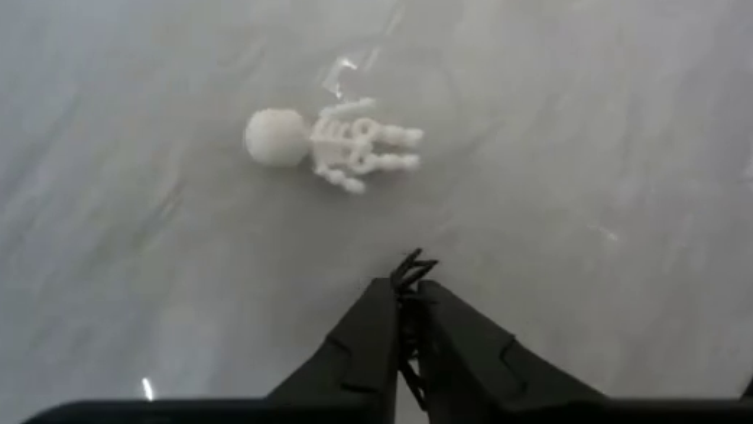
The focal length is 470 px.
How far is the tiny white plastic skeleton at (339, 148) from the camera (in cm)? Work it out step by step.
True size: about 3.2 cm
Edges: (254, 158), (420, 139)
Apparent size = sqrt((420 - 254)^2 + (158 - 139)^2) = 167 px
Depth = focal length * true size / apparent size = 470 * 3.2 / 167 = 9.0 cm
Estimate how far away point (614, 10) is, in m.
0.103
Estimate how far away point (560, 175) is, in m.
0.108
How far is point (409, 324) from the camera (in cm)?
9.3
